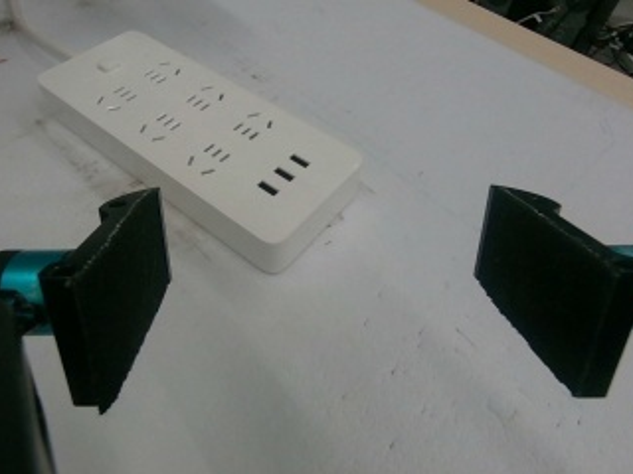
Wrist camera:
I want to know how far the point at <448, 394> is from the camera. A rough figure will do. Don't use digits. twenty-one centimetres
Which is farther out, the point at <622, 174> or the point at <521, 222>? the point at <622, 174>
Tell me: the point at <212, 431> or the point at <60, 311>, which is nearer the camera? the point at <60, 311>
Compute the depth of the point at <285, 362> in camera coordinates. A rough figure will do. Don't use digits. twenty-one centimetres
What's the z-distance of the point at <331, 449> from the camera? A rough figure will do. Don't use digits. nineteen centimetres
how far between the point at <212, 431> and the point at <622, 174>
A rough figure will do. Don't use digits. thirty-one centimetres
